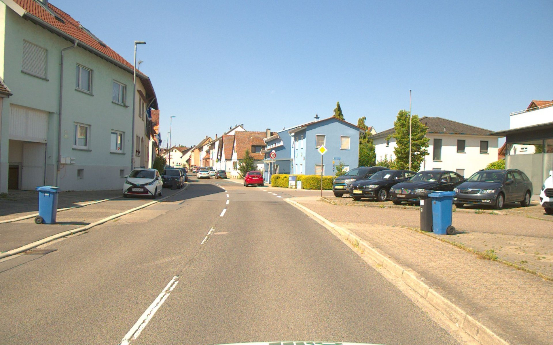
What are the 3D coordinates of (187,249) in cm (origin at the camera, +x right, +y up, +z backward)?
(-180, -148, -899)

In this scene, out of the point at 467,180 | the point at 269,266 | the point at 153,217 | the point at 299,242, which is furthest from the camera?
the point at 467,180

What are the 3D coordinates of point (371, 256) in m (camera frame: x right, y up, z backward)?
(1.65, -1.51, -8.44)

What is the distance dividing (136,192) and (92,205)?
5.00 m

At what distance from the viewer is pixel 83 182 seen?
2446 cm

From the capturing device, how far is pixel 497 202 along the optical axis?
17.4 metres

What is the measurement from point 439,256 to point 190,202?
16.4 meters

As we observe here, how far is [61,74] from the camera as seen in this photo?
2201cm

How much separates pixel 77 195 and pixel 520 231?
60.7 feet

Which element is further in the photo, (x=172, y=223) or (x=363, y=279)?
(x=172, y=223)

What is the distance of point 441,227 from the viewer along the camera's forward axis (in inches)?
410

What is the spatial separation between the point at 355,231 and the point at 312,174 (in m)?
34.7

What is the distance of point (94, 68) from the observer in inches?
994

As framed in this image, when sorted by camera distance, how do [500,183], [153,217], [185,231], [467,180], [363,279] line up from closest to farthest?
[363,279] < [185,231] < [153,217] < [500,183] < [467,180]

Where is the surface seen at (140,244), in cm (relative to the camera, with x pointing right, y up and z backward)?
(-291, -149, -964)

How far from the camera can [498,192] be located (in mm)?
17336

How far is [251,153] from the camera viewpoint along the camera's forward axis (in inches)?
3039

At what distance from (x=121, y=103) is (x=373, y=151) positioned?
34.0m

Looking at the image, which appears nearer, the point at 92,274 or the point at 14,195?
the point at 92,274

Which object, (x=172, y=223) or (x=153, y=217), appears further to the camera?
(x=153, y=217)

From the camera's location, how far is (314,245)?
960 cm

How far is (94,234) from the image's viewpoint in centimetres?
1114

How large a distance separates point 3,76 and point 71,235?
1060cm
